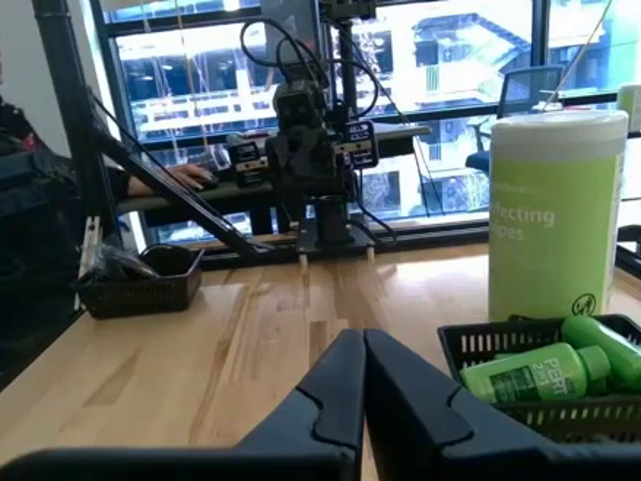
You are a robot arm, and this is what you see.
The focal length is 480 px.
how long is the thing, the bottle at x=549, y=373 98 millimetres.
